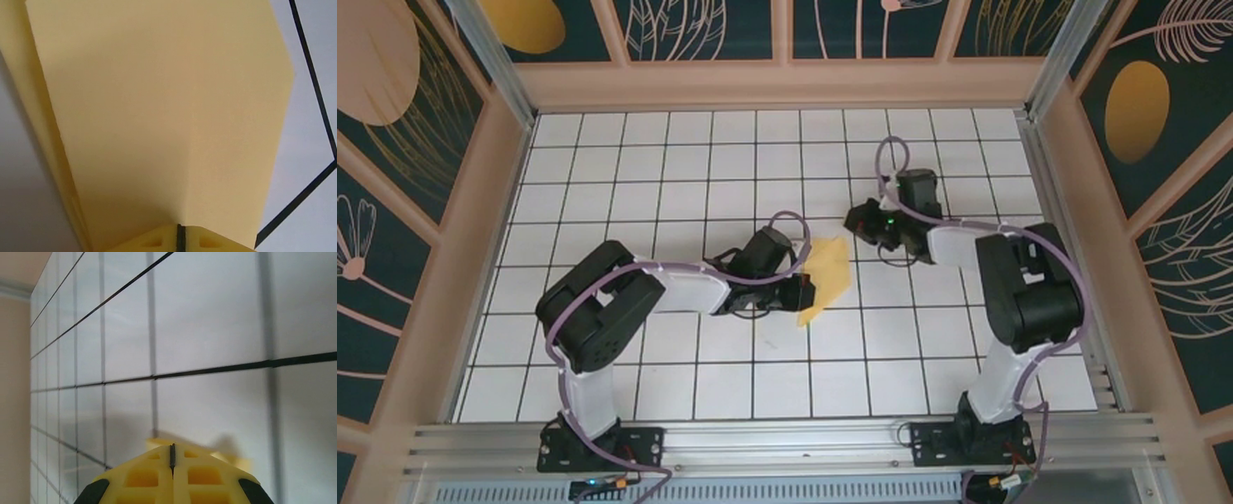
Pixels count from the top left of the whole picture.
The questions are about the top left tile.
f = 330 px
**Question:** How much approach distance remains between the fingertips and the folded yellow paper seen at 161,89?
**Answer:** I'd say 2 centimeters.

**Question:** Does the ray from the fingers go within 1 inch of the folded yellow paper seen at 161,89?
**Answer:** No

